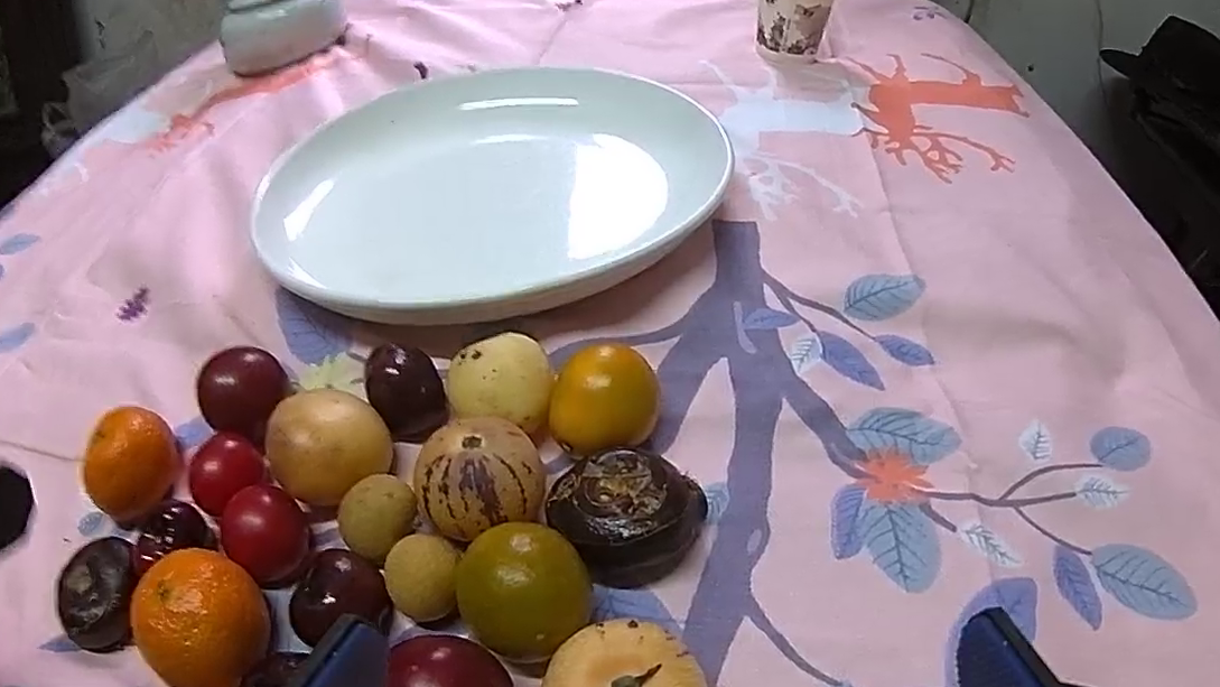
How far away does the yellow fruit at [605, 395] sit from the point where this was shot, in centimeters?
It's roughly 22.6 cm from the lens.
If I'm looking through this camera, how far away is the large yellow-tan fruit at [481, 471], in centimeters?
Depth: 19.9 cm.
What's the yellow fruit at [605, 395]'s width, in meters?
It's about 0.038 m across.
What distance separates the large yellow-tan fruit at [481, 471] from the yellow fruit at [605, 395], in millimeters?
About 50 mm apart.
